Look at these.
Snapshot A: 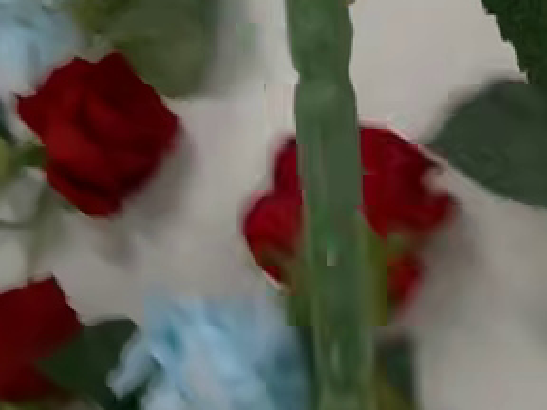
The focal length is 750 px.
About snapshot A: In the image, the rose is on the left.
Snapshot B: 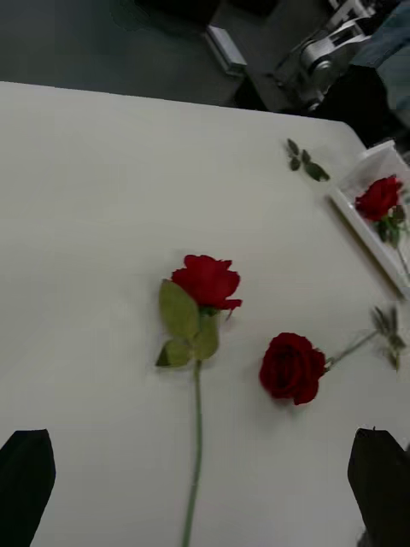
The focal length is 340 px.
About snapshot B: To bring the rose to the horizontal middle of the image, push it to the left.
